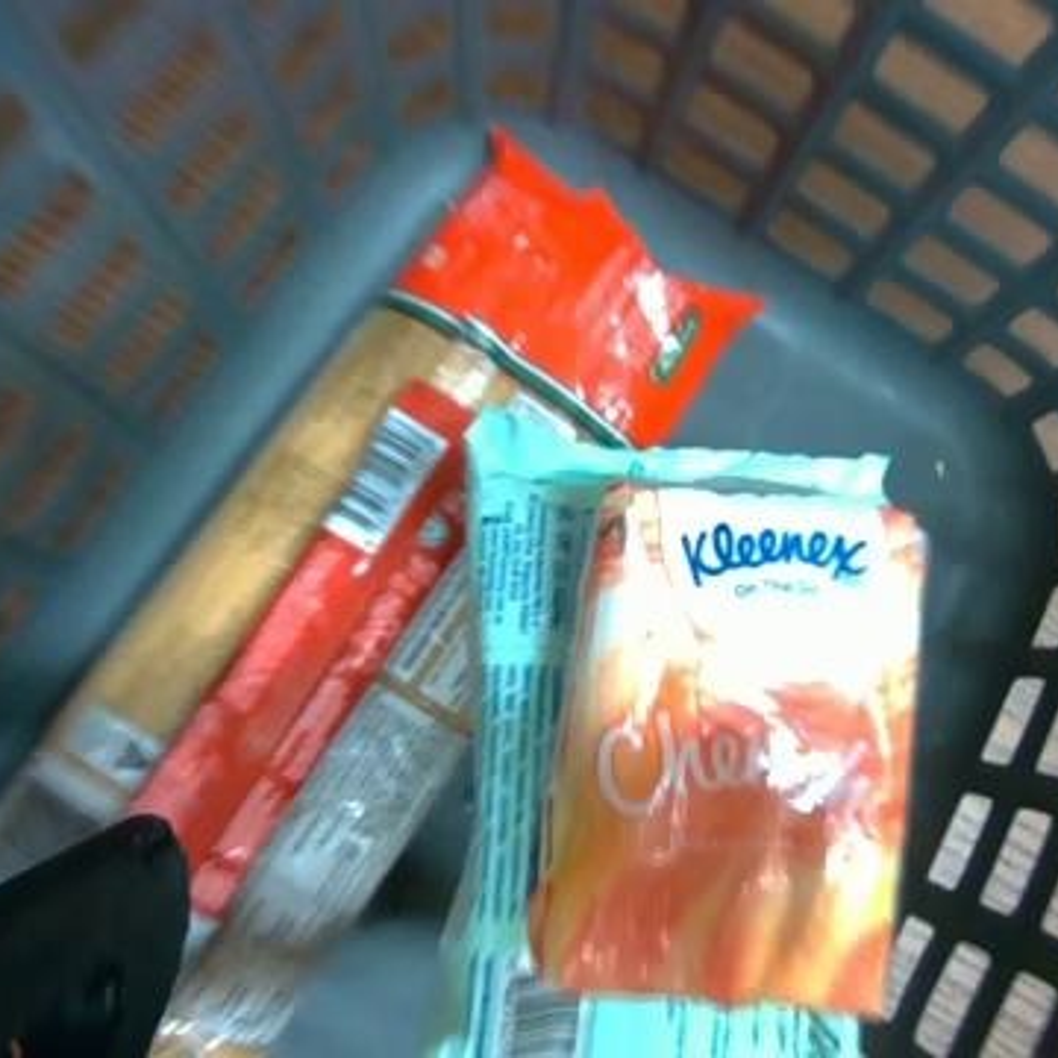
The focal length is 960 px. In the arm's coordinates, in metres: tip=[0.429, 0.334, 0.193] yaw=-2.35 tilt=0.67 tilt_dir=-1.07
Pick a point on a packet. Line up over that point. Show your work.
Packet: at (542, 480)
Spot straight below the gripper: (602, 822)
Offset right in the image ~ -0.007 m
Offset up in the image ~ 0.054 m
Image right, in the arm's axes = (cos(yaw), sin(yaw)) = (cos(-2.35), sin(-2.35)) = (-0.703, -0.711)
Image up, in the arm's axes = (-sin(yaw), cos(yaw)) = (0.711, -0.703)
Move = offset right * image right + offset up * image up = -0.007 * (-0.703, -0.711) + 0.054 * (0.711, -0.703) = (0.043, -0.033) m
Goal = tip + move = (0.429, 0.334) + (0.043, -0.033) = (0.472, 0.301) m
Length of the move = sqrt(0.043**2 + (-0.033)**2) = 0.054 m
Already lined up (within 0.02 m)? 0.054 >= 0.02, so no
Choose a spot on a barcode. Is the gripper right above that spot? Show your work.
Barcode: at (407, 451)
Spot straight below the gripper: (602, 822)
Offset right in the image ~ -0.033 m
Offset up in the image ~ 0.075 m
Image right, in the arm's axes = (cos(yaw), sin(yaw)) = (cos(-2.35), sin(-2.35)) = (-0.703, -0.711)
Image up, in the arm's axes = (-sin(yaw), cos(yaw)) = (0.711, -0.703)
Move = offset right * image right + offset up * image up = -0.033 * (-0.703, -0.711) + 0.075 * (0.711, -0.703) = (0.077, -0.029) m
Goal = tip + move = (0.429, 0.334) + (0.077, -0.029) = (0.506, 0.305) m
Length of the move = sqrt(0.077**2 + (-0.029)**2) = 0.082 m
Lined up (within 0.02 m)? 0.082 >= 0.02, so no
